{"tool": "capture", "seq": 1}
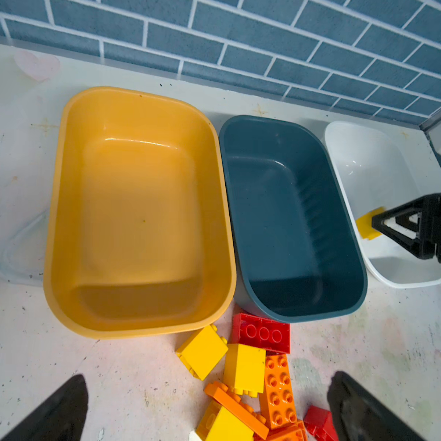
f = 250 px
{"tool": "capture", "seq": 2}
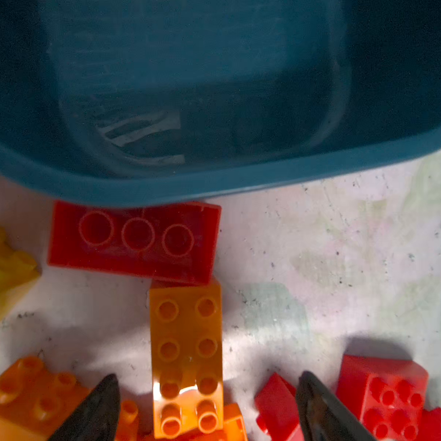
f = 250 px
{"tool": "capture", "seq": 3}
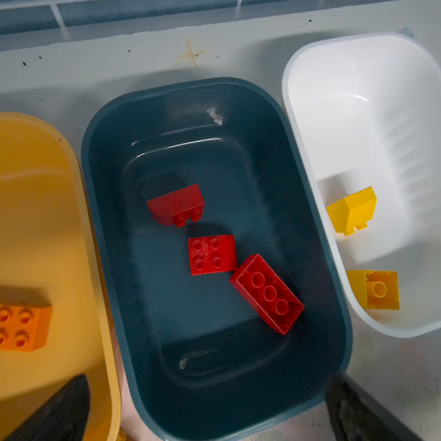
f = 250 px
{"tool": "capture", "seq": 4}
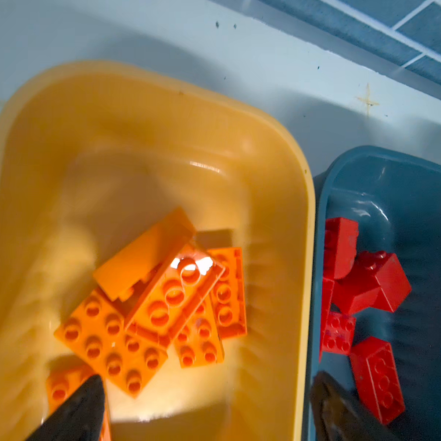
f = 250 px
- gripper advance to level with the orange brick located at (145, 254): 0.07 m
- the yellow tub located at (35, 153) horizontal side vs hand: left
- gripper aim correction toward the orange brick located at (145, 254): 0.04 m to the left, then 0.01 m up
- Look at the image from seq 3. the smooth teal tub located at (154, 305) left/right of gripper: left
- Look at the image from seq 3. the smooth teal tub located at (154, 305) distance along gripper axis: 0.11 m
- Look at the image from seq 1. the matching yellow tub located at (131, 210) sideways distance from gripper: 0.09 m to the left
